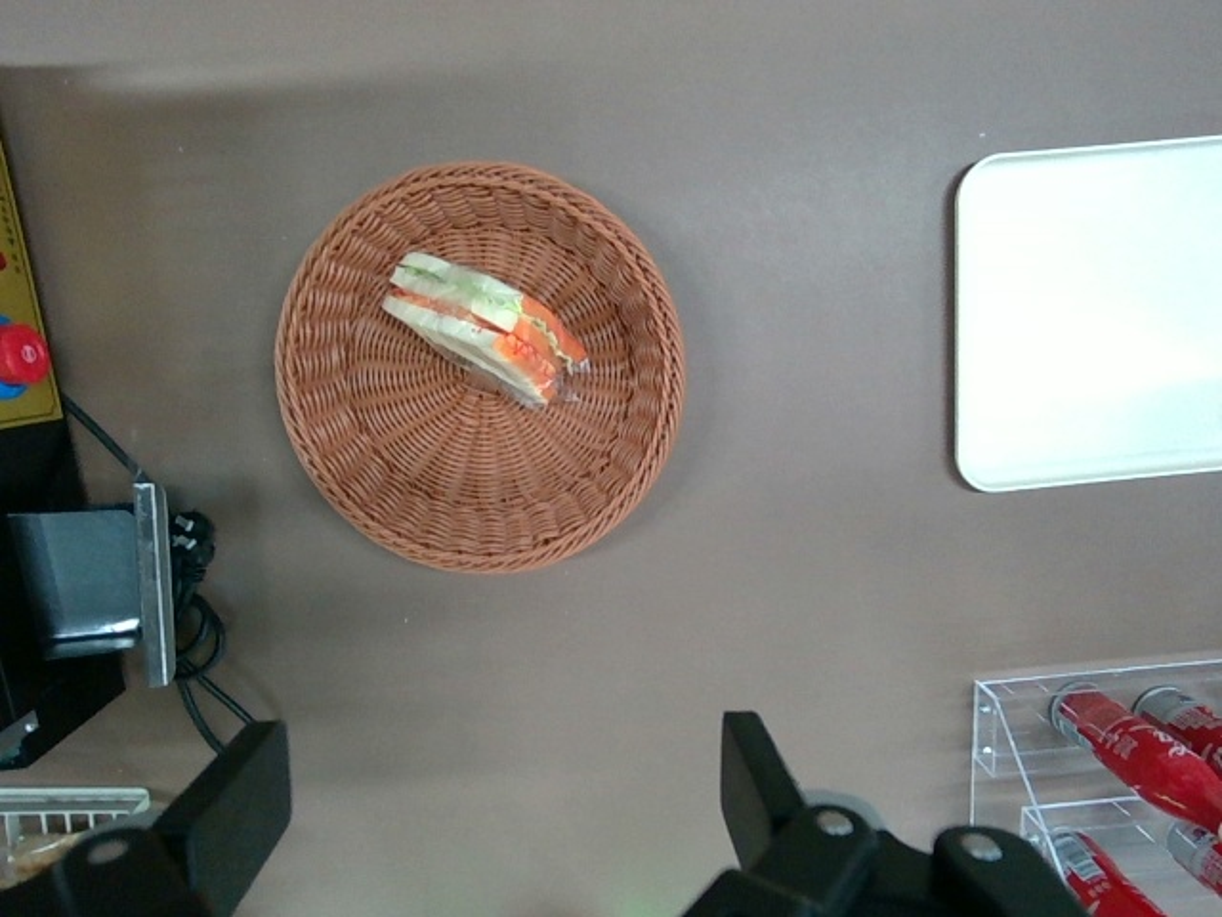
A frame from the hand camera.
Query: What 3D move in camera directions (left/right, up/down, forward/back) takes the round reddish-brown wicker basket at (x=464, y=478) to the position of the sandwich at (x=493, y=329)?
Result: Right 4.5 centimetres, up 9.4 centimetres, back 13.3 centimetres
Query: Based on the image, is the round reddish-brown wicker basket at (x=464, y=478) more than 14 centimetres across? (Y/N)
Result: Y
